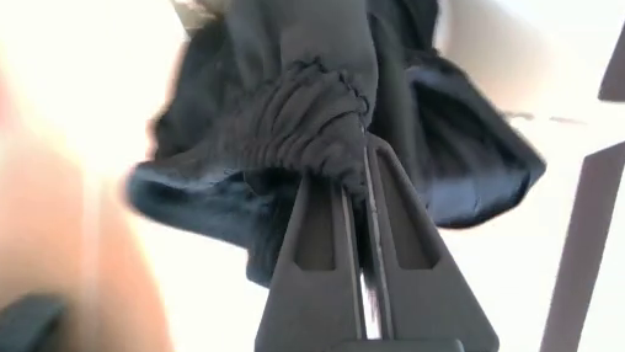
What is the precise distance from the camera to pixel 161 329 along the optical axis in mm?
681

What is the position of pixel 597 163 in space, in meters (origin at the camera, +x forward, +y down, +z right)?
(0.669, -0.022, 0.486)

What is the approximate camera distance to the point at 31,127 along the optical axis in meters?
0.600

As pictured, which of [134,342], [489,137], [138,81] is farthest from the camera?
[134,342]

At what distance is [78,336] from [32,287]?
4.26 inches

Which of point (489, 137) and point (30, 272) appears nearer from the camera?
point (489, 137)

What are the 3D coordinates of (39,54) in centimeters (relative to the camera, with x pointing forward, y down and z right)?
(58.1, -17.6, -39.6)

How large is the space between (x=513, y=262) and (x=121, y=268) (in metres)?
0.674

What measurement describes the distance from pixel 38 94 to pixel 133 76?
13.9cm

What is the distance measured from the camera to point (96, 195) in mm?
628

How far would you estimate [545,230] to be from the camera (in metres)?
0.714

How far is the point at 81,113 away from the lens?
1.976 ft

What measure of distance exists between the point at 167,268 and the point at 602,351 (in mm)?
717

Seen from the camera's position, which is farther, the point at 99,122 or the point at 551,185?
the point at 551,185

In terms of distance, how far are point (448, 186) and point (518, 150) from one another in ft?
0.226

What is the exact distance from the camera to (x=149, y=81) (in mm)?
602

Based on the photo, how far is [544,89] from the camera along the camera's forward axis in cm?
40.3

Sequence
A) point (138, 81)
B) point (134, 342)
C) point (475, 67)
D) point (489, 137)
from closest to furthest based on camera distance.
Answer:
1. point (489, 137)
2. point (475, 67)
3. point (138, 81)
4. point (134, 342)

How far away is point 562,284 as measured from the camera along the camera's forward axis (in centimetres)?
72.2

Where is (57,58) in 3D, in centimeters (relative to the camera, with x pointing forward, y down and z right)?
(58.4, -17.2, -37.3)

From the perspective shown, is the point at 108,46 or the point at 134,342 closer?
the point at 108,46

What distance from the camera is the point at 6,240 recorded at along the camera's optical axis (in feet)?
2.067

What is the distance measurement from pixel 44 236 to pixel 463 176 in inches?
24.84
